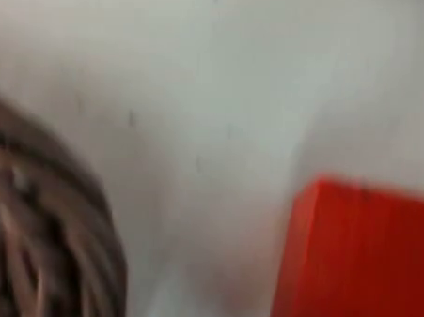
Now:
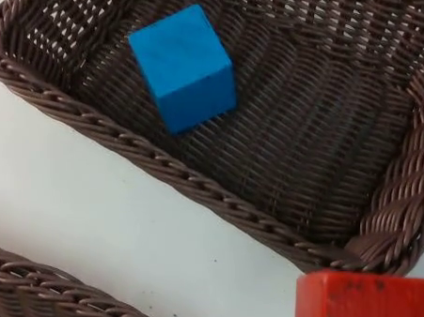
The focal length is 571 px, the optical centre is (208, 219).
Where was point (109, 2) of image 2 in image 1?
out of view
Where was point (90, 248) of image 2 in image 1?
out of view
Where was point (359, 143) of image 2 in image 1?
out of view
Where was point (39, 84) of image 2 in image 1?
out of view
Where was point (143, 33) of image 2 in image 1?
out of view
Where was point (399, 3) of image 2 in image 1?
out of view
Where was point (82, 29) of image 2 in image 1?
out of view
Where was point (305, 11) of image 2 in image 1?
out of view
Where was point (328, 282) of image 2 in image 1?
moved
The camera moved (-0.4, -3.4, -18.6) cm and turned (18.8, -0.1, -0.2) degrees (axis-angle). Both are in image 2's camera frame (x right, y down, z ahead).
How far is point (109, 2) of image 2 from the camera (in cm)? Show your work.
Same point in image 1: out of view, so can't triangulate
Estimated depth ≈ 41.2 cm
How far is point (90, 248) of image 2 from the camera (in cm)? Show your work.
Same point in image 1: out of view, so can't triangulate
Estimated depth ≈ 37.3 cm
